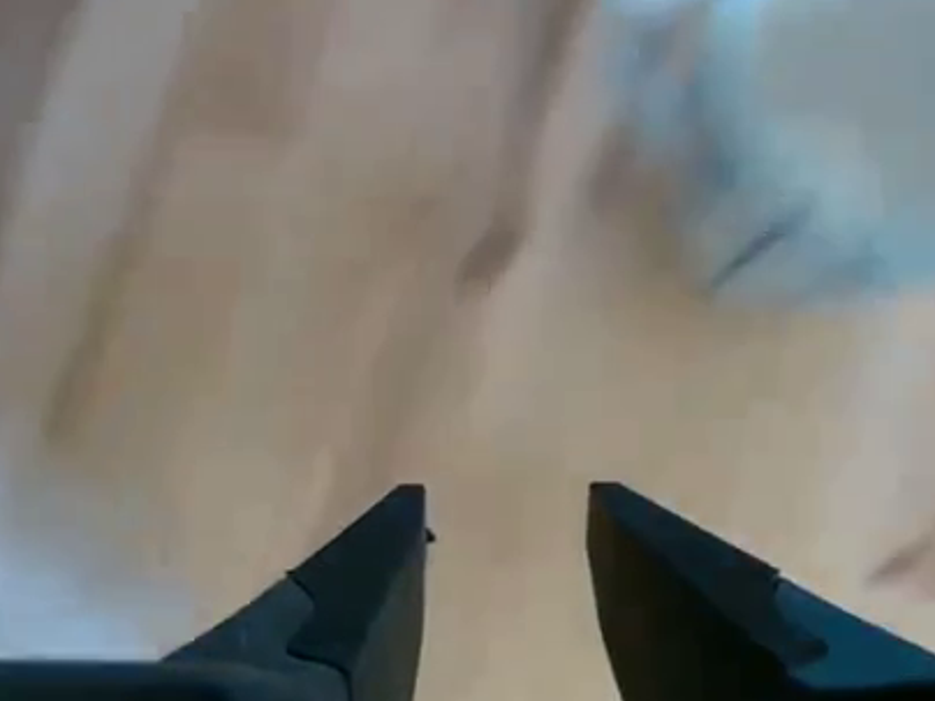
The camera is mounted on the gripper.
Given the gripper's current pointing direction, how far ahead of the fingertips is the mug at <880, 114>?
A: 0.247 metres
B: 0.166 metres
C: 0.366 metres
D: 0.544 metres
B: 0.166 metres

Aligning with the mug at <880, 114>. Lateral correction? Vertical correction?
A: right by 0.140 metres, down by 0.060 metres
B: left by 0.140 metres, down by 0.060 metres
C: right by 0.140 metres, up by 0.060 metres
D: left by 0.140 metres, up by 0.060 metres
C: right by 0.140 metres, up by 0.060 metres

